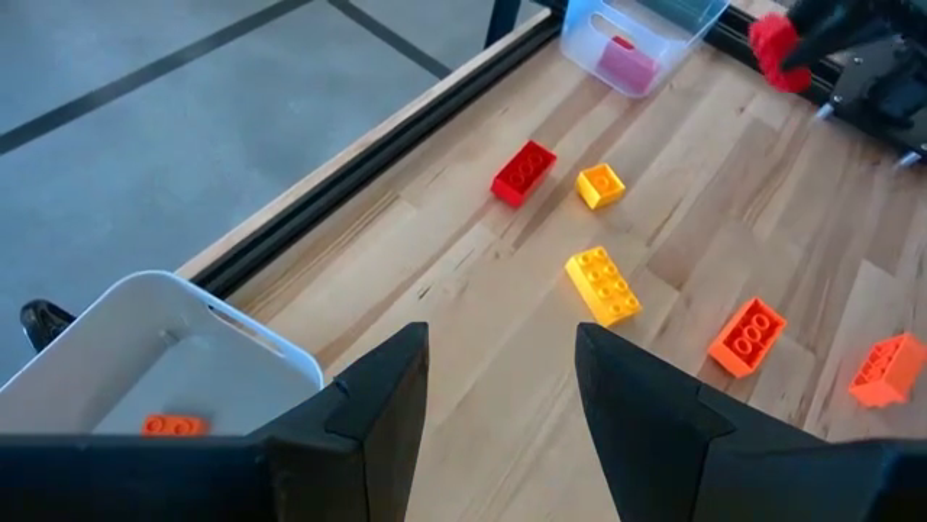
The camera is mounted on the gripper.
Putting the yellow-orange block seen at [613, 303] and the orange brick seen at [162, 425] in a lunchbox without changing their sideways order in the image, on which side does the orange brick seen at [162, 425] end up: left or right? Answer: Left.
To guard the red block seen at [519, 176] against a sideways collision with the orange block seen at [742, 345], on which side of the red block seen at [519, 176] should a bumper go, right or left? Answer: Right.
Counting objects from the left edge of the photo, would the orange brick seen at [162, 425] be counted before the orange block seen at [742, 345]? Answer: Yes.
